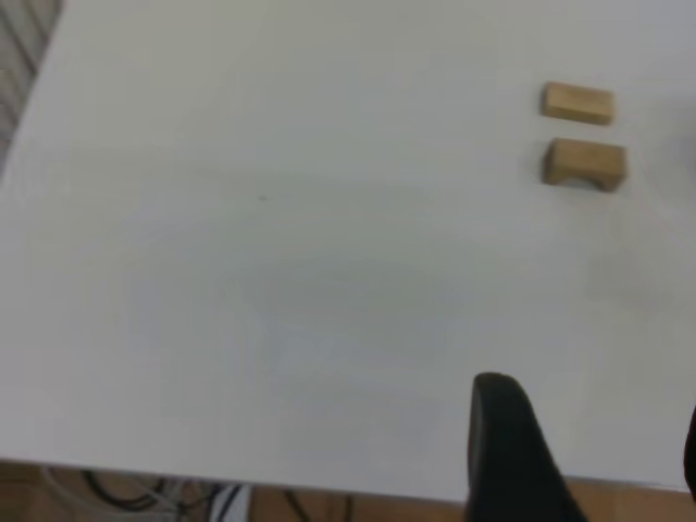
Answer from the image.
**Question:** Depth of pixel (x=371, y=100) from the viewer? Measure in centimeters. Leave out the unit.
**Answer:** 58.8

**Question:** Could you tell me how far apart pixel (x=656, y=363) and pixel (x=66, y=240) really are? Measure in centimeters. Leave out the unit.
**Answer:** 44.9

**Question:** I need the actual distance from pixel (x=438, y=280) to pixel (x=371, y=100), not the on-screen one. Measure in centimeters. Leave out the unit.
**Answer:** 18.2

